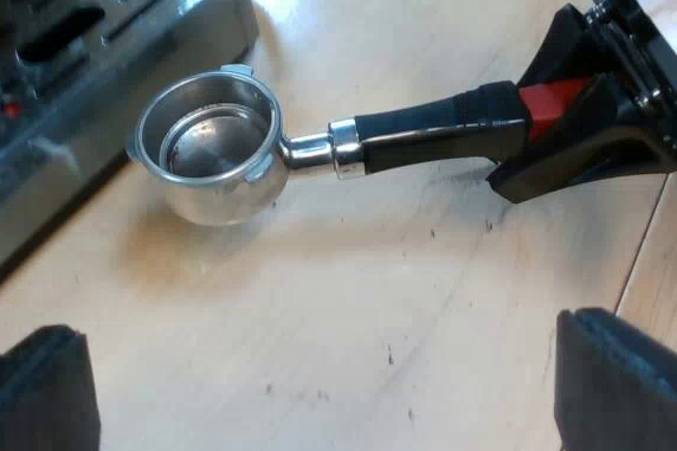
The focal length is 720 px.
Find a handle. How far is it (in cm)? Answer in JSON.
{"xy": [483, 122], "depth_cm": 29.6}
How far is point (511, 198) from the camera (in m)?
0.34
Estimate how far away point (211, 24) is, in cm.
39.9
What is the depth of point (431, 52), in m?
0.47
